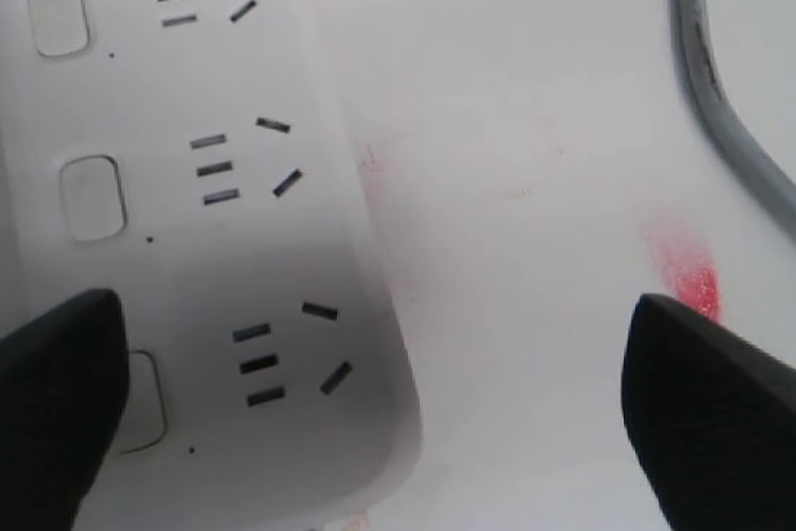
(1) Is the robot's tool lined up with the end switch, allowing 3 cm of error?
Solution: No
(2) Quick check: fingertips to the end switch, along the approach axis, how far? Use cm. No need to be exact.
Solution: Roughly 1 cm
